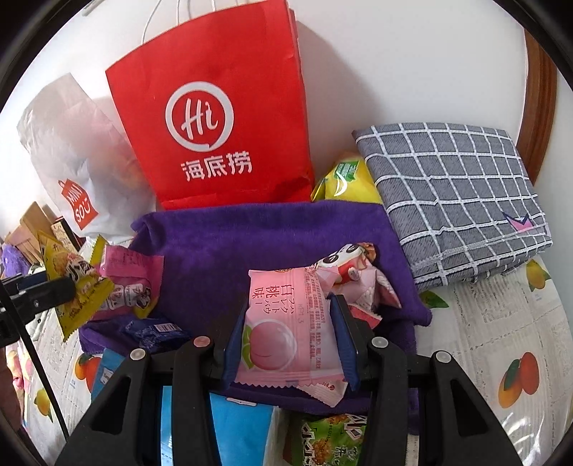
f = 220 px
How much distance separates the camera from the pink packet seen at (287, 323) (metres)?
0.098 m.
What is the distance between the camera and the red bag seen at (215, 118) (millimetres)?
196 mm.
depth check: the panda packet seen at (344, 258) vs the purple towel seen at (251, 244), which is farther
The purple towel.
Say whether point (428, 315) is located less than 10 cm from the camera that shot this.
Nope.
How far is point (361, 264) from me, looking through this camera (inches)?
6.4 in.
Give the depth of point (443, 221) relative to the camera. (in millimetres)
201 mm.
